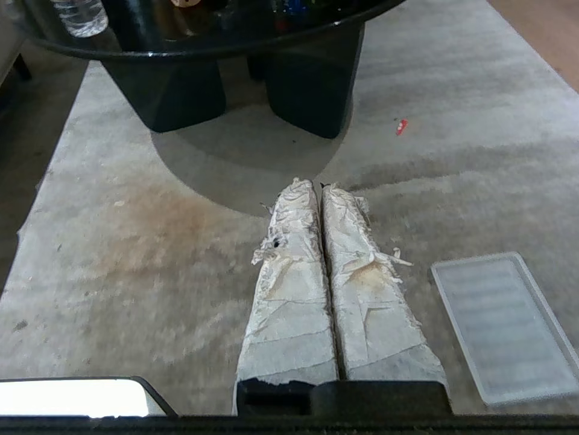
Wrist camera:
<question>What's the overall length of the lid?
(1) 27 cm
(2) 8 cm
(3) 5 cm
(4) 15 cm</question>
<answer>1</answer>
